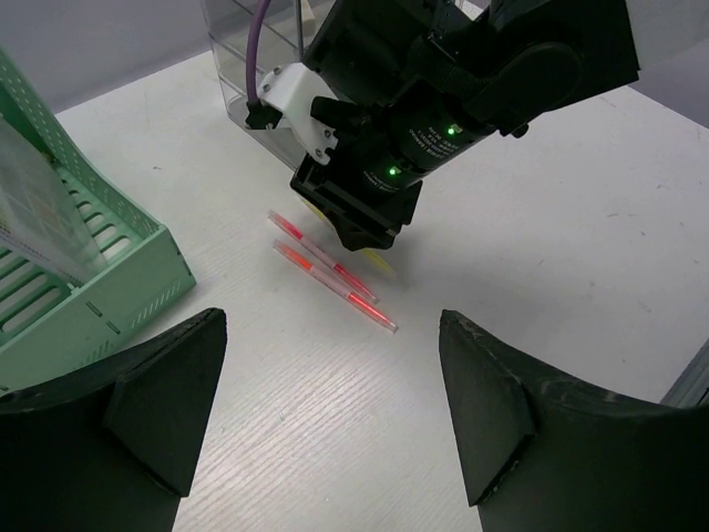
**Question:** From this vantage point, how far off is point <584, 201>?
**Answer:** 49.7 cm

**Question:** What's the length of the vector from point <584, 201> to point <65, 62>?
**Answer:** 65.4 cm

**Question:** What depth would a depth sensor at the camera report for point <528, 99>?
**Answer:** 22.6 cm

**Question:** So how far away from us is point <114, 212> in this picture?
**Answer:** 46.4 cm

